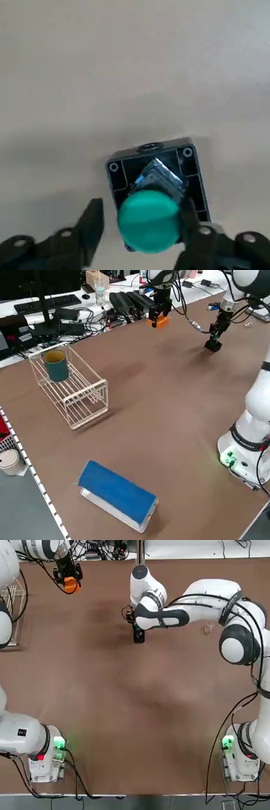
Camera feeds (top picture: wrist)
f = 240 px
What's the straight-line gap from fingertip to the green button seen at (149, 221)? That's about 1.7cm.
